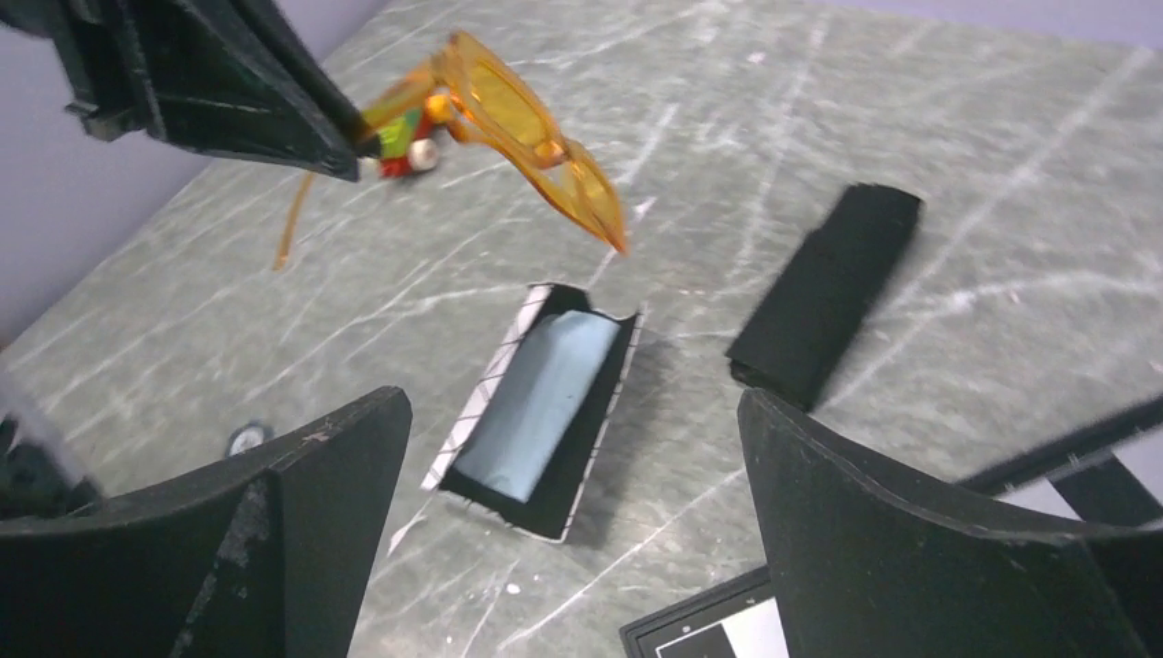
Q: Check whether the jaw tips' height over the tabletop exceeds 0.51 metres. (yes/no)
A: no
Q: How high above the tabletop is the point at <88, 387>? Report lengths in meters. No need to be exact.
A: Measured up from the tabletop, the point at <88, 387> is at 0.00 metres.
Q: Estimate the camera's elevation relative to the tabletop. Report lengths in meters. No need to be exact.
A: The camera is 0.36 metres above the tabletop.
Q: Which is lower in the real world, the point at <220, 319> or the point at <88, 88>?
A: The one that's lower is the point at <220, 319>.
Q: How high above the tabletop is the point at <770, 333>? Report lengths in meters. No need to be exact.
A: Measured up from the tabletop, the point at <770, 333> is at 0.03 metres.
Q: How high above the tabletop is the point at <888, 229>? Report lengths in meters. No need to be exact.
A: Measured up from the tabletop, the point at <888, 229> is at 0.03 metres.
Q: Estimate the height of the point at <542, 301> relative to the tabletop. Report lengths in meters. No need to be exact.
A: Measured up from the tabletop, the point at <542, 301> is at 0.03 metres.
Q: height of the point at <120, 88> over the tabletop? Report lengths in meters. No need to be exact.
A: Relative to the tabletop, the height of the point at <120, 88> is 0.26 metres.
